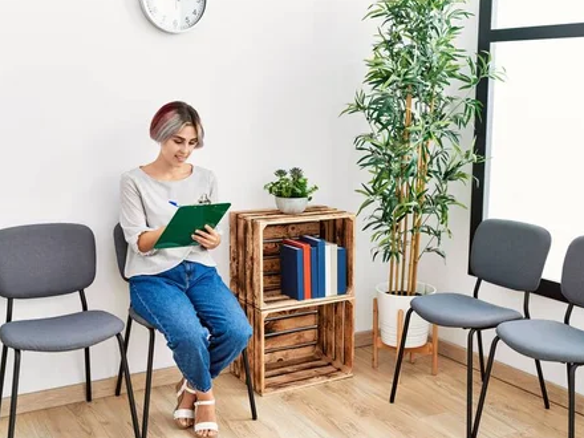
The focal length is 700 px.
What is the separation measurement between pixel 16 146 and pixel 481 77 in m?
2.15

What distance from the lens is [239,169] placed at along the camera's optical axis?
3487mm

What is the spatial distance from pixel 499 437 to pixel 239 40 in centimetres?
216

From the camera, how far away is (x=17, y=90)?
296 cm

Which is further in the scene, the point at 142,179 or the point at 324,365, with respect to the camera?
the point at 324,365

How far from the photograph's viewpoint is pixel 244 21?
11.1ft

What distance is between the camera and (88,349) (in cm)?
317

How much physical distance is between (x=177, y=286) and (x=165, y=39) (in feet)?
3.72

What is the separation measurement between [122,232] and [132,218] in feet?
0.69

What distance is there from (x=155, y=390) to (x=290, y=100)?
1574 mm

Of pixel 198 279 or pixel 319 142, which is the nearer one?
pixel 198 279

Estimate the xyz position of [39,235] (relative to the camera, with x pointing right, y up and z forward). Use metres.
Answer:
(-1.06, -0.07, 3.01)

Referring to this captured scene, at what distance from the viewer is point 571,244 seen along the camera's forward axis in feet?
9.63

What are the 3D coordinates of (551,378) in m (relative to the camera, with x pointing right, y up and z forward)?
(1.22, -0.75, 3.24)

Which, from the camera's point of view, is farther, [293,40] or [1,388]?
[293,40]

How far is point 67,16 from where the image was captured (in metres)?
3.01

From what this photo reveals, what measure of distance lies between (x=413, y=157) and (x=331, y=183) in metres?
0.55

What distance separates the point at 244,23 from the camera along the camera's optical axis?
3.40m

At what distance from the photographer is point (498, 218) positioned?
11.6 ft

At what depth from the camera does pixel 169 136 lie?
9.51 ft

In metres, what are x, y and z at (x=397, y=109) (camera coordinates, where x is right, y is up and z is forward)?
(0.51, 0.53, 3.35)
